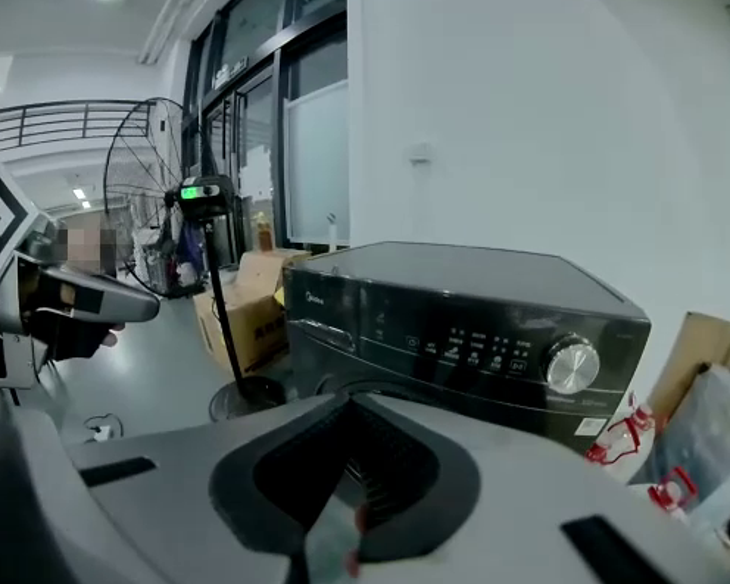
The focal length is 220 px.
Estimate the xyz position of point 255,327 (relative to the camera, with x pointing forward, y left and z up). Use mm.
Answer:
(1255, 665, -218)

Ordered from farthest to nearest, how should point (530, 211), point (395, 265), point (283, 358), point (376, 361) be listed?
point (283, 358) → point (530, 211) → point (395, 265) → point (376, 361)

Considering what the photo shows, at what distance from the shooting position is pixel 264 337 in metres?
1.325

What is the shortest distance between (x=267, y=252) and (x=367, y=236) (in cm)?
88.2

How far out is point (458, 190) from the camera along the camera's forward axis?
850 mm

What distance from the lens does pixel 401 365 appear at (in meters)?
0.316

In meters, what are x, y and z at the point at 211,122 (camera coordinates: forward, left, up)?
(2.162, 2.062, 2.291)

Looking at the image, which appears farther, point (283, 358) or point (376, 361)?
point (283, 358)

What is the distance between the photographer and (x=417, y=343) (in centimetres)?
29.2

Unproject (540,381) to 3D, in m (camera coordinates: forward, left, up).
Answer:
(0.218, -0.211, -0.108)

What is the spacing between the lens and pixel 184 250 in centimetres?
253.2

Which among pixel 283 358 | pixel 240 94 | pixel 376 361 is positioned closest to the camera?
pixel 376 361

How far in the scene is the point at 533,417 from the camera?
23.1 cm

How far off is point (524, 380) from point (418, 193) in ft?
2.971

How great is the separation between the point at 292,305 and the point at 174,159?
4366mm

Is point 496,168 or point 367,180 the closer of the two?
point 496,168

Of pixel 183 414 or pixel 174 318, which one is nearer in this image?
pixel 183 414

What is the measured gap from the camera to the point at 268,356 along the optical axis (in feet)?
4.518

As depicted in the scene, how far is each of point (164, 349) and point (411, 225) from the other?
2104mm

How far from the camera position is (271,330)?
137.0 cm

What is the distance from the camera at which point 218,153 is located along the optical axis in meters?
2.212

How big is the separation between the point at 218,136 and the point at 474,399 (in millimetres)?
3455

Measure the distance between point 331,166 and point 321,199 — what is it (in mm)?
262
